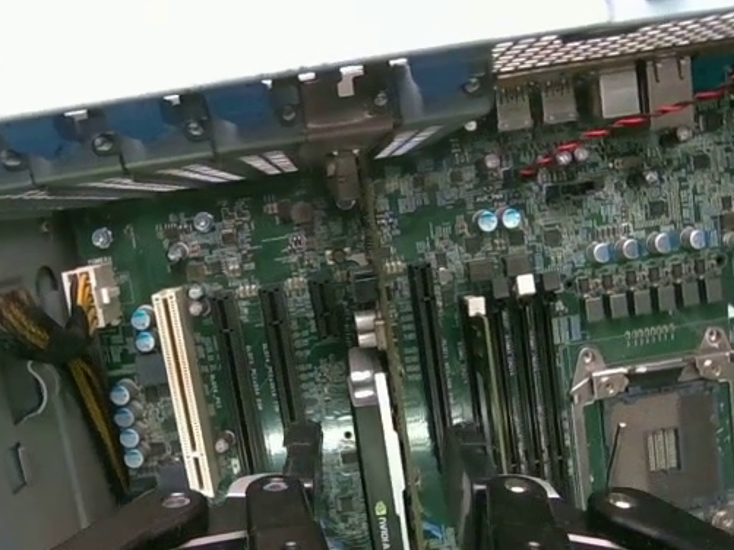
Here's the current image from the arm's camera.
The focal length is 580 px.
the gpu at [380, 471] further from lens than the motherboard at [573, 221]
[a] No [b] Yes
[a]
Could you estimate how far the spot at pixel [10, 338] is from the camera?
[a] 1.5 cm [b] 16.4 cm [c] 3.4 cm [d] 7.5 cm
[b]
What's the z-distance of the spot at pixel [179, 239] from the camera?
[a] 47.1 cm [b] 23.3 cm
[b]
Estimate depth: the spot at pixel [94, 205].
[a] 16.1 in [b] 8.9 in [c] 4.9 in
[b]
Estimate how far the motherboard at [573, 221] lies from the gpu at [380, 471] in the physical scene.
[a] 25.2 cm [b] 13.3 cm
[b]
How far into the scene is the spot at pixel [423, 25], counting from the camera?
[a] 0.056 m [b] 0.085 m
[b]
